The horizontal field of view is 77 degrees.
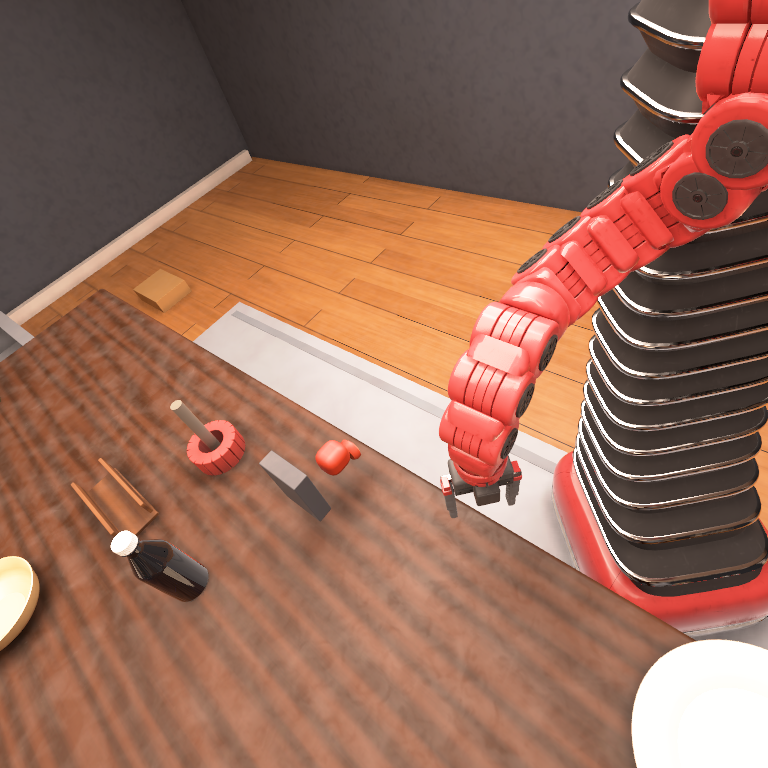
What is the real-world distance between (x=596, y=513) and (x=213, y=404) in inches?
39.86

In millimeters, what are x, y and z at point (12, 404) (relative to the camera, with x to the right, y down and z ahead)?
(-1058, 58, 1359)

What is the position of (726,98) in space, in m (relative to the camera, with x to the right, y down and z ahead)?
(0.288, -0.240, 0.401)

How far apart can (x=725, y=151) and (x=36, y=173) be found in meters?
3.85

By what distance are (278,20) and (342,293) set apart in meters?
1.80

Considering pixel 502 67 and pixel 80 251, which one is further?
pixel 80 251

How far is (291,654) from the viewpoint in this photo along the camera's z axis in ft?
2.46

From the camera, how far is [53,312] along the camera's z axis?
3264mm

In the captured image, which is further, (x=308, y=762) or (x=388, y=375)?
(x=388, y=375)

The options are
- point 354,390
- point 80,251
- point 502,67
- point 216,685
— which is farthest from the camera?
point 80,251

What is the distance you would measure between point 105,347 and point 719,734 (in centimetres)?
159.2

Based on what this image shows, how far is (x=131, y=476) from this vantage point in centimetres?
107.3

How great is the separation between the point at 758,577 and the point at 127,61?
4.26 meters

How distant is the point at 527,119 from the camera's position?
236.7 cm

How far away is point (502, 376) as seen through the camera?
0.50m

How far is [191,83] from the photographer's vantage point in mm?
3574

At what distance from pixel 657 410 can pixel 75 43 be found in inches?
152.67

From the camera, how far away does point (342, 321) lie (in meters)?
2.46

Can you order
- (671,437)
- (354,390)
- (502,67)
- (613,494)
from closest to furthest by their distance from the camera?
(671,437)
(613,494)
(354,390)
(502,67)

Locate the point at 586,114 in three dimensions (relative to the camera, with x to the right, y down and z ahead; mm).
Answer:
(923, -1229, 2177)

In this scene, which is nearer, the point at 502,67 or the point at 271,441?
the point at 271,441

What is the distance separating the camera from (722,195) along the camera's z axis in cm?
44.7

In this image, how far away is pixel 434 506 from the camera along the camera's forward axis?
2.788ft
